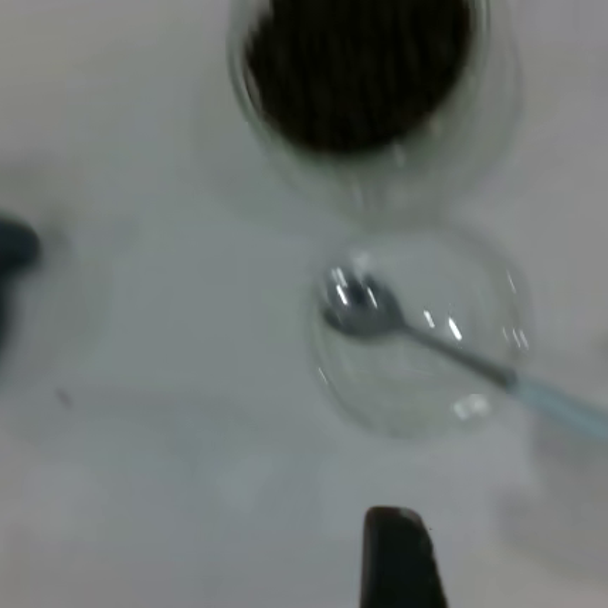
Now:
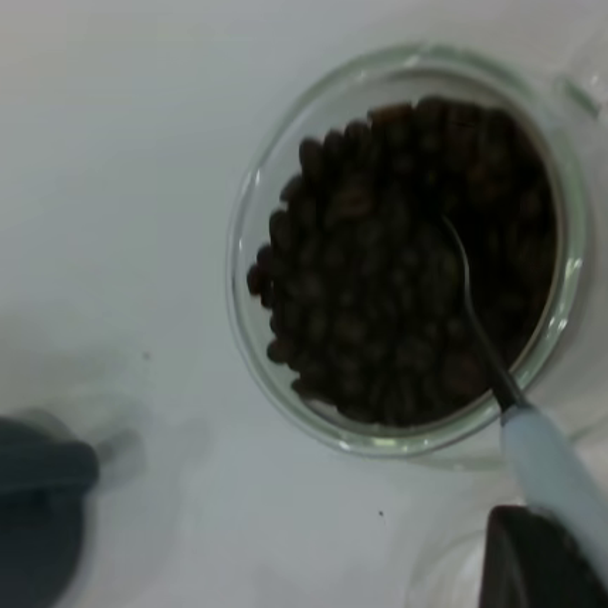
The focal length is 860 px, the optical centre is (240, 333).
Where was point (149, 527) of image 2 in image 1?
[73, 306]
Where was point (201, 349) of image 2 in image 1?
[129, 158]
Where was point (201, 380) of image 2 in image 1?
[128, 183]
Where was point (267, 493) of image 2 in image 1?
[186, 268]
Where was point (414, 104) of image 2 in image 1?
out of view
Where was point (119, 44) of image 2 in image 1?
out of view
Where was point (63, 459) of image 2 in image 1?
[13, 235]
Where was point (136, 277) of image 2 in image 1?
[65, 98]
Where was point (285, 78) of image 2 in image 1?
out of view
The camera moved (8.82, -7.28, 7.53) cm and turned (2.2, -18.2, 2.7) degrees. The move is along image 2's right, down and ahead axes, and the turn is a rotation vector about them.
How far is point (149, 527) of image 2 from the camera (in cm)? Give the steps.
Same point in image 1: (73, 306)
Lens distortion: small
Without the rotation = (73, 306) rotated by (-2.2, 18.2, -2.7) degrees = (348, 341)
Shift in x = 348 - 149 = 199 px
Pixels from centre = 348 - 240 = 108 px
Depth = (focal length · move right - pixels from centre · move ahead) / shift = (860 · 8.82 - 108 · 7.53) / 199 = (7585.2 - 813.24) / 199 = 6771.96 / 199 = 34.0 cm
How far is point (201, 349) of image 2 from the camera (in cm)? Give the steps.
Same point in image 1: (129, 158)
Lens distortion: small
Without the rotation = (129, 158) rotated by (-2.2, 18.2, -2.7) degrees = (397, 190)
Shift in x = 397 - 201 = 196 px
Pixels from centre = 397 - 240 = 157 px
Depth = (focal length · move right - pixels from centre · move ahead) / shift = (860 · 8.82 - 157 · 7.53) / 196 = (7585.2 - 1182.21) / 196 = 6402.99 / 196 = 32.7 cm
